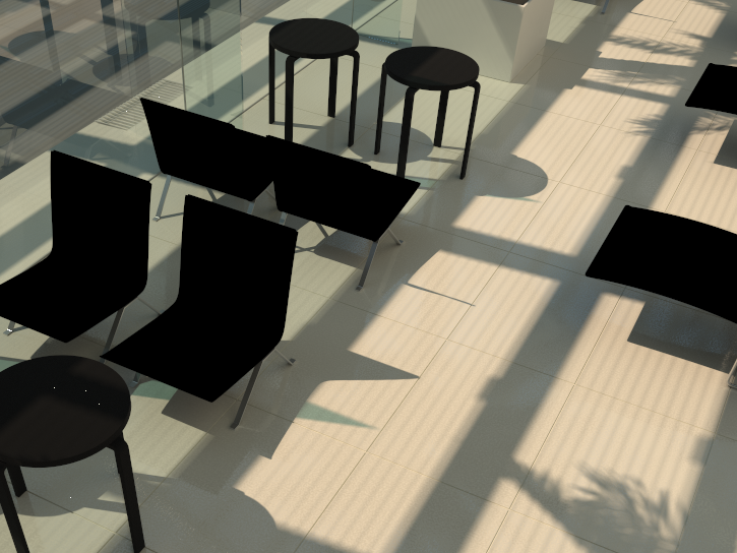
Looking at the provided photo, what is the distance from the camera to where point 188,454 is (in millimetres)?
4600

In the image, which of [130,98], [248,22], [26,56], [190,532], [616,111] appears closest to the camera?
[190,532]

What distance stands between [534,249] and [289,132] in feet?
7.10

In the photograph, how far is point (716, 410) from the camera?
5228mm

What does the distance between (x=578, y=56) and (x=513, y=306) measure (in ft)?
13.9

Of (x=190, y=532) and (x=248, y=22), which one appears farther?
(x=248, y=22)

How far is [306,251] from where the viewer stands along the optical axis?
6.28 meters

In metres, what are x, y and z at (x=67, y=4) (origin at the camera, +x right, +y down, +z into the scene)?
(-1.80, -1.58, 5.69)

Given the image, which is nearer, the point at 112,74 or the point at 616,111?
the point at 112,74

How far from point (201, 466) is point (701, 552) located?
8.46 ft

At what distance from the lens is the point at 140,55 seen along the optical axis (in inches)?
254

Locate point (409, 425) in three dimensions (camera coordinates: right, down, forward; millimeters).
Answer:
(232, 818, 4923)

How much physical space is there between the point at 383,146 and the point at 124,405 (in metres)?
4.29

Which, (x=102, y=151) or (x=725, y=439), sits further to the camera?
(x=102, y=151)

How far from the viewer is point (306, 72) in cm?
868

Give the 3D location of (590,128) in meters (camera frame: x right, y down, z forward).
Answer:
(1.86, -1.20, 8.12)

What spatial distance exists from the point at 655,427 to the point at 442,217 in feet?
7.84

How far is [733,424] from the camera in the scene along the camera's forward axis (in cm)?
513

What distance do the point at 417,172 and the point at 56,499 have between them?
4059 mm

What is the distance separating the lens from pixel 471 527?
14.2ft

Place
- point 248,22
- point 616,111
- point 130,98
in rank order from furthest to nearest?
point 616,111
point 248,22
point 130,98

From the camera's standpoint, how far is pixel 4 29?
5.27 m

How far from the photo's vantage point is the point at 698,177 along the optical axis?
7.54 metres
